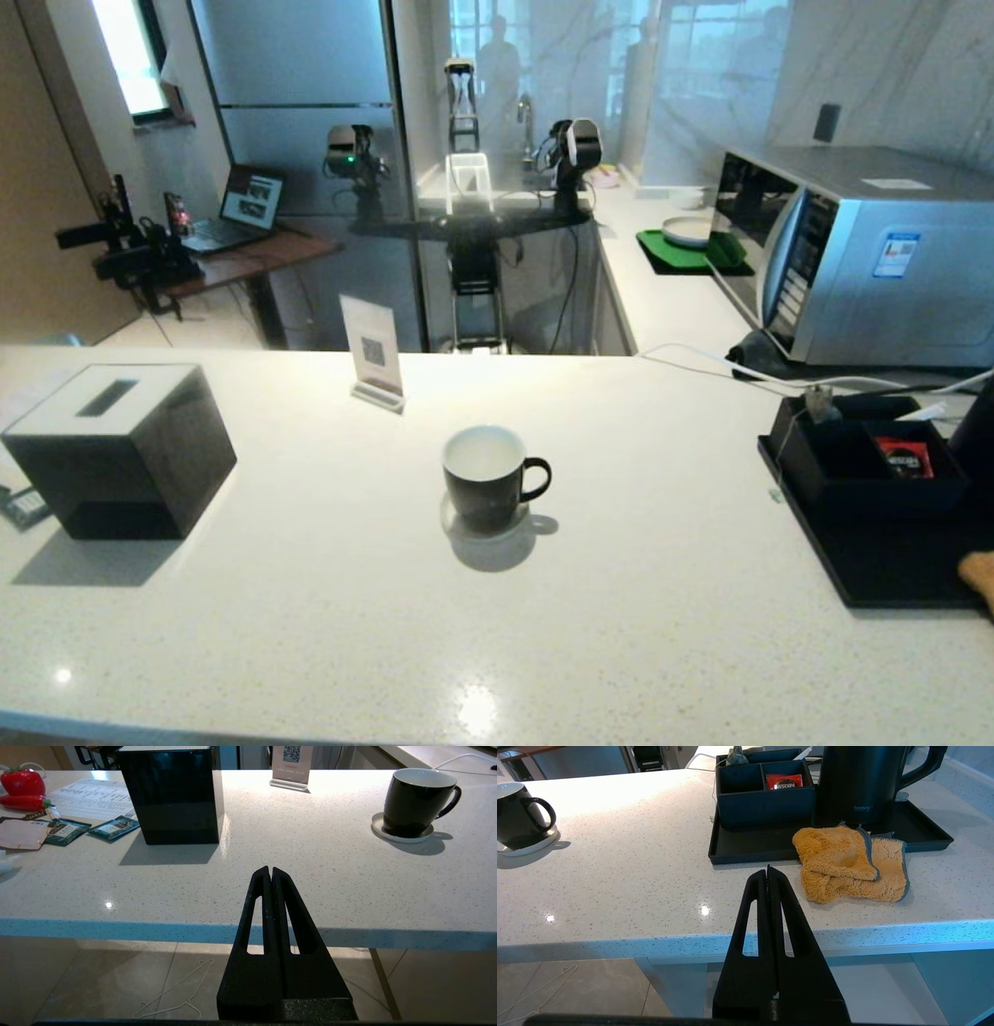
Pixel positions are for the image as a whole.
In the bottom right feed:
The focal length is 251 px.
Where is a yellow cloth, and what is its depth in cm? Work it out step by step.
Pixel: (848, 862)
Edges: (801, 864), (905, 861)
Size in pixels = sqrt((905 - 801)^2 + (864 - 861)^2) = 104 px
Real size: about 13.5 cm
Distance = focal length * real size / size in pixels = 251 * 13.5 / 104 = 32.6 cm
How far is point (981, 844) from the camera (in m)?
0.357
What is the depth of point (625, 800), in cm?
48.9
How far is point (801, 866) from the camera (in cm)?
33.8
